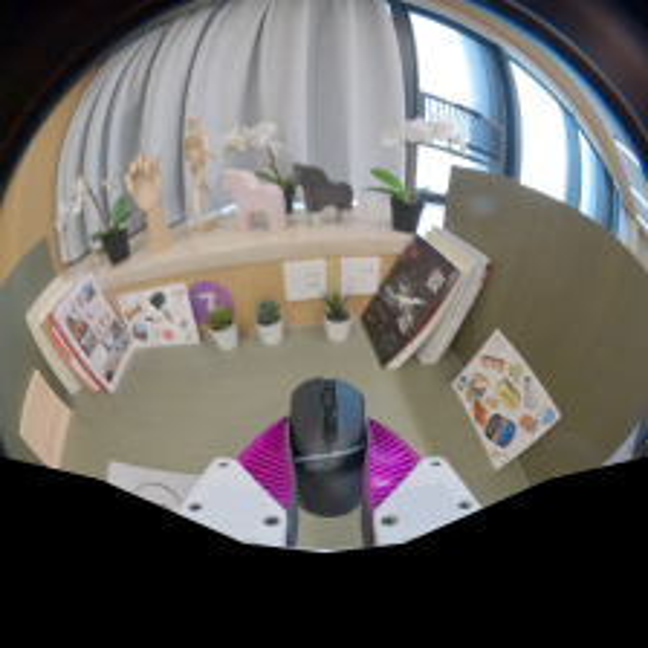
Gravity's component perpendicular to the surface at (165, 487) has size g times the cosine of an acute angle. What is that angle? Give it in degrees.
0 deg
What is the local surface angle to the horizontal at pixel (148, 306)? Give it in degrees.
80 deg
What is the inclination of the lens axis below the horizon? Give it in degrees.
38 deg
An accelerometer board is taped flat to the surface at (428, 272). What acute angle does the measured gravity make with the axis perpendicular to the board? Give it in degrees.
65 deg
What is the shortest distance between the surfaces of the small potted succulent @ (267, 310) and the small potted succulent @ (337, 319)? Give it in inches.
3.5 inches
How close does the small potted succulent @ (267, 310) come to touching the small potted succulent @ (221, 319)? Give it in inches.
2.1 inches
